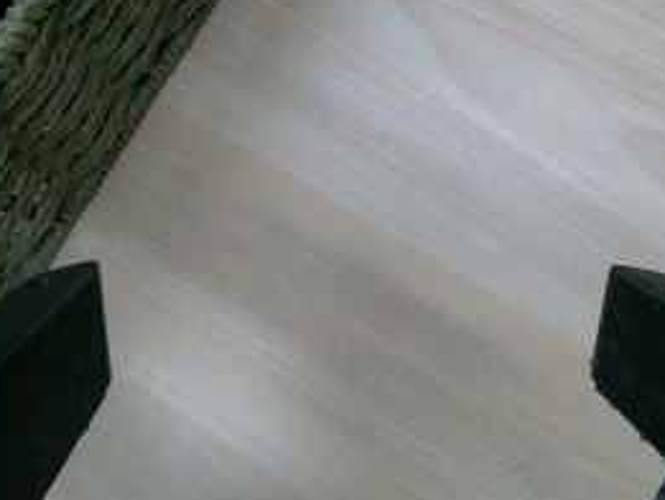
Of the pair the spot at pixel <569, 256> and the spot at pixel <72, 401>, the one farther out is the spot at pixel <569, 256>.
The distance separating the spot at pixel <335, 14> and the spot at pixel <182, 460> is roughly six inches.
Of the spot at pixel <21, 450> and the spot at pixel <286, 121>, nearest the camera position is the spot at pixel <21, 450>.
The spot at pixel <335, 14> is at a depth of seven inches.
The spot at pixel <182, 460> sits seven inches from the camera.
